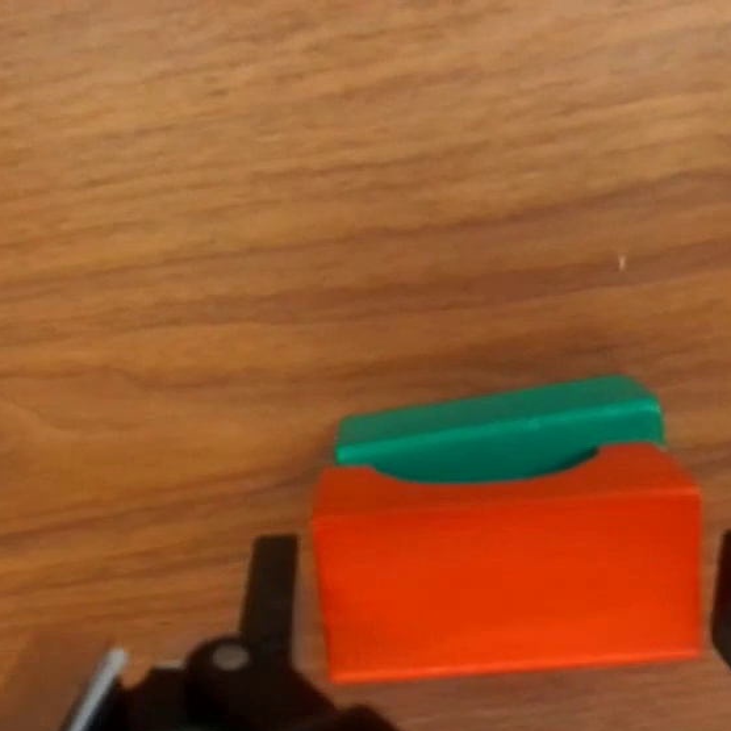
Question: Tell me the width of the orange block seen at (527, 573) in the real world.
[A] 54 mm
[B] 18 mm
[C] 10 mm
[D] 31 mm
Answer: [D]

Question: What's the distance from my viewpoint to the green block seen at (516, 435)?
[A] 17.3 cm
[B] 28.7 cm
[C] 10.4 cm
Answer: [A]

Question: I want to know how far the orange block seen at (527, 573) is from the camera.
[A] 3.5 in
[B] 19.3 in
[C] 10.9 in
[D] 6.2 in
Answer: [D]

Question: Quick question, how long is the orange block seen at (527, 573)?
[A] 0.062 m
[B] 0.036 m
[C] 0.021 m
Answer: [A]

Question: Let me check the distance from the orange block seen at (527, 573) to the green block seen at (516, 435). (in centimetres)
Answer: 2.8 cm.

